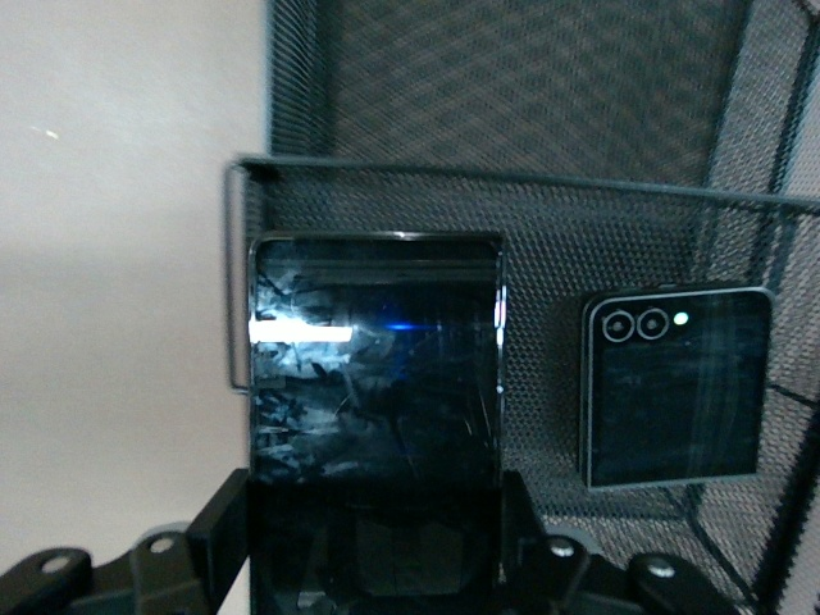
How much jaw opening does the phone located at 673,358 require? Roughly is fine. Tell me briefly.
72 mm
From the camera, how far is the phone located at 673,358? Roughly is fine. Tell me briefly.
190 mm or so.
